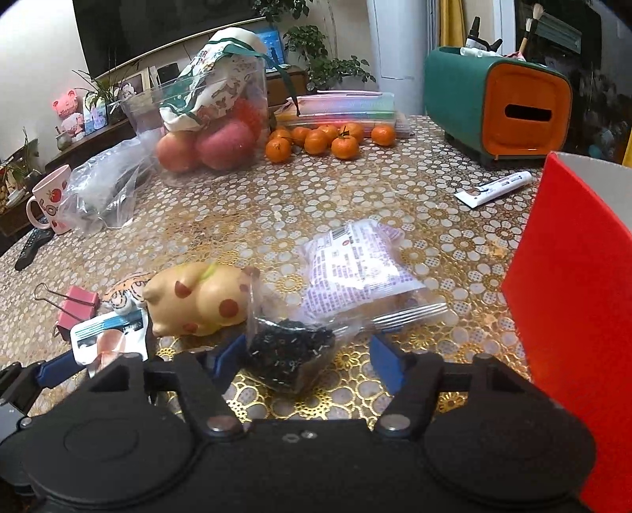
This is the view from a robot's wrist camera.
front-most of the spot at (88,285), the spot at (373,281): spot at (373,281)
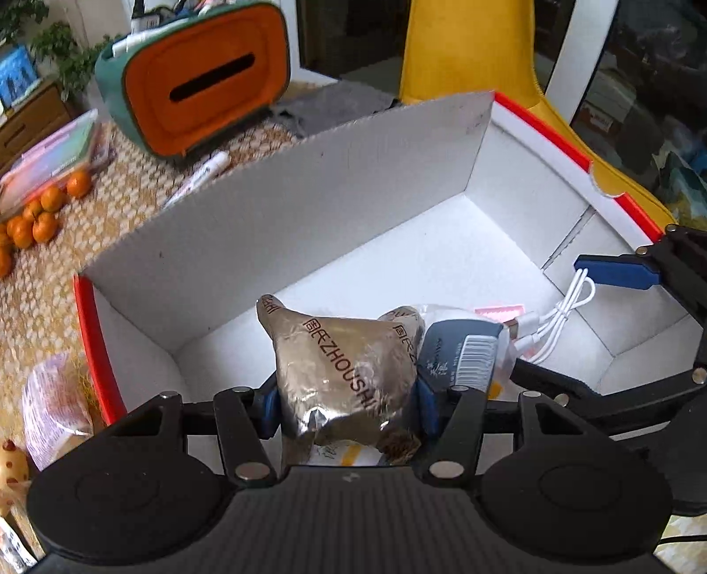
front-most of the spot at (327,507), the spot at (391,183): spot at (327,507)
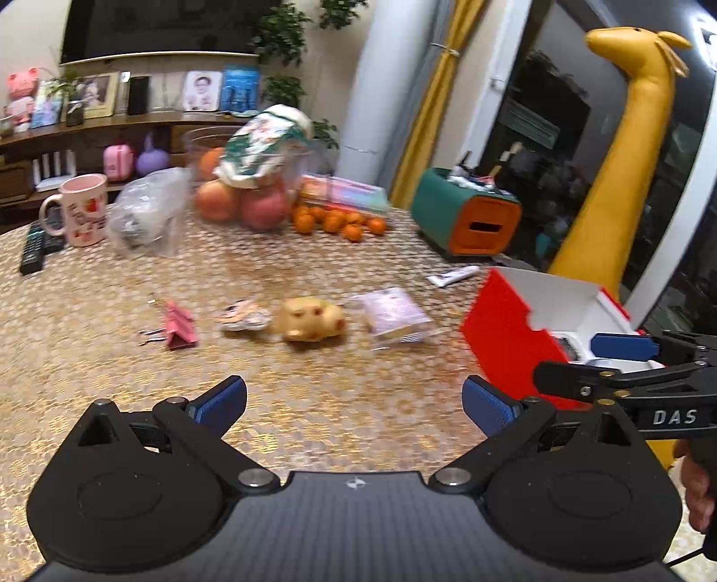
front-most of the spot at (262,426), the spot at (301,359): spot at (262,426)
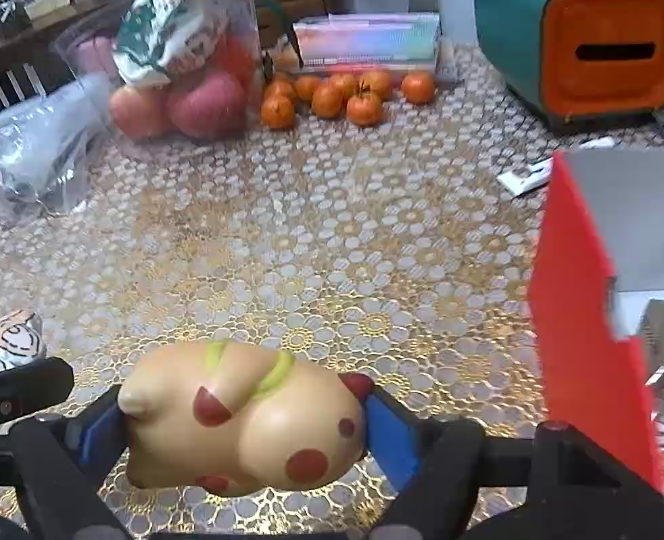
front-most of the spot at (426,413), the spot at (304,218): spot at (426,413)
